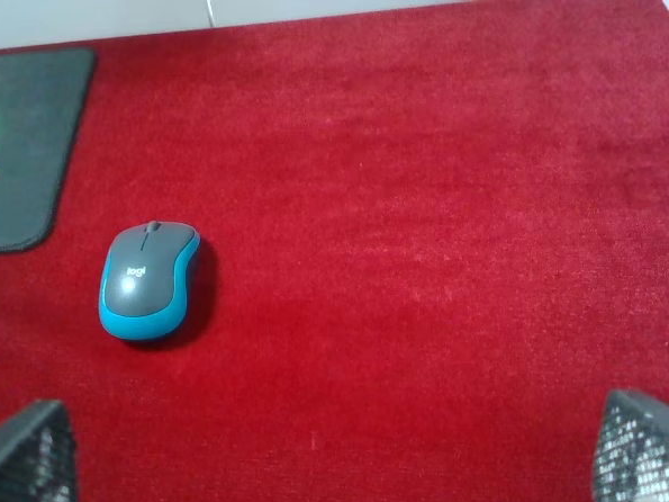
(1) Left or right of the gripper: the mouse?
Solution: Left
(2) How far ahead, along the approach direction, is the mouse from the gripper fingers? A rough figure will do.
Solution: ~298 mm
